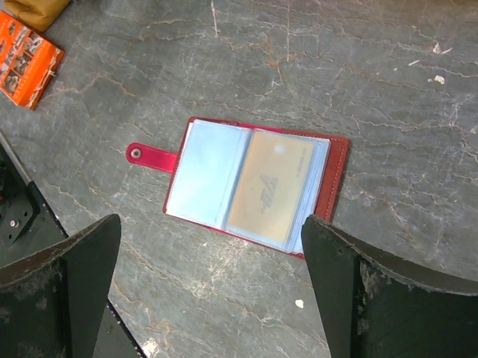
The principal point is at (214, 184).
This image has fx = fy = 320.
Compute the offset of the beige credit card from the fingertips (where they meet when closed) in the camera frame, x right, y down, z forward, in cm. (5.6, -3.7, 12.6)
